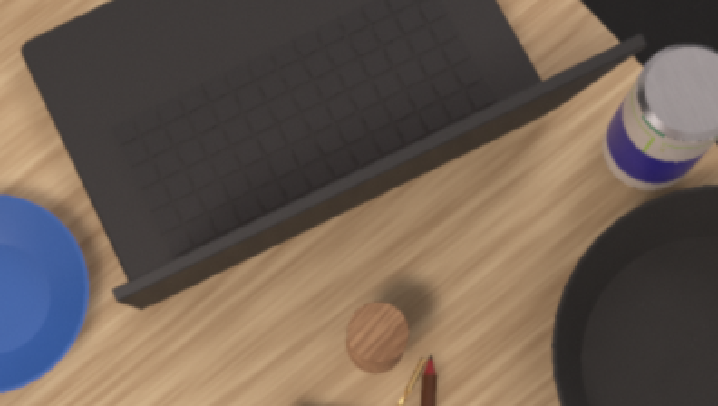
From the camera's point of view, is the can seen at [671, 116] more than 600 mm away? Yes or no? yes
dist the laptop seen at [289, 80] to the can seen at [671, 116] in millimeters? Roughly 279 mm.
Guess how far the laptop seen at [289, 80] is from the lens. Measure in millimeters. Maybe 984 mm.
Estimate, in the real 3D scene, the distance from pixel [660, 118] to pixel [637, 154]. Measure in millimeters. Straight line: 59 mm.
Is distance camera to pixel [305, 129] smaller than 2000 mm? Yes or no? yes
